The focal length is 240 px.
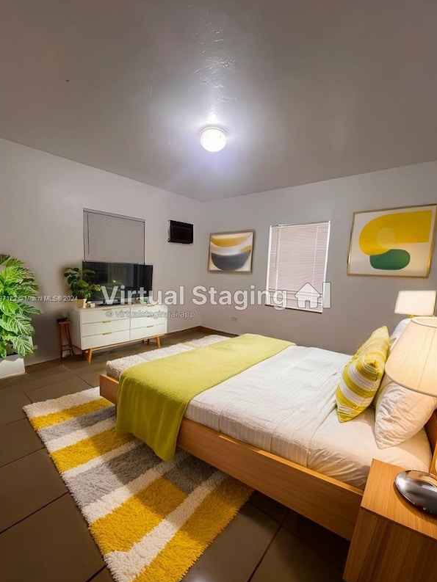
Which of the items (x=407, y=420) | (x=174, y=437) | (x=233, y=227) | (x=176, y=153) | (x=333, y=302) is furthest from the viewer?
(x=233, y=227)

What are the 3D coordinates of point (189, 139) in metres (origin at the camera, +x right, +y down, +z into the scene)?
(-0.31, -1.57, 2.56)

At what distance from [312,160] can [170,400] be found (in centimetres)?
304

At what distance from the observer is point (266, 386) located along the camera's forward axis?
1.64 meters

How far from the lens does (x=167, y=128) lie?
7.78 ft

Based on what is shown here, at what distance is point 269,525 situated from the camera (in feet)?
3.99

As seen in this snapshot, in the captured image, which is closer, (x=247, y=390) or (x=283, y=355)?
(x=247, y=390)

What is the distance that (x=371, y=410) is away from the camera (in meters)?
1.36

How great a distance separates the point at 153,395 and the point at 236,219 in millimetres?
3626

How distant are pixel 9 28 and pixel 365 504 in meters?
2.92

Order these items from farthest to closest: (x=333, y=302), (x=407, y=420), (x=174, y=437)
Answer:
(x=333, y=302) > (x=174, y=437) > (x=407, y=420)

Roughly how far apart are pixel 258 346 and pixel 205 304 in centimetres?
265

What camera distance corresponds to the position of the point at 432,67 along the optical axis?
5.22ft

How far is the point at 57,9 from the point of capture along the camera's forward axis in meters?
1.35

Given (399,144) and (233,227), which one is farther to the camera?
(233,227)

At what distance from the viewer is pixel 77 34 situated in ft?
4.88

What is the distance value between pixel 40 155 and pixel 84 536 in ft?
12.1

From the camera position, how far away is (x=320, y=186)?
11.8 ft

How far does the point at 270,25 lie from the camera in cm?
138

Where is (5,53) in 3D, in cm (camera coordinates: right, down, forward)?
(-139, -155, 162)

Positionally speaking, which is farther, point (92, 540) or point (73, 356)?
point (73, 356)

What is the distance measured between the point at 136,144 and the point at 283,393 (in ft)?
9.49

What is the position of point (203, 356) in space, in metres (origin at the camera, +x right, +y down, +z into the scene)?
(-0.13, 0.61, 2.18)
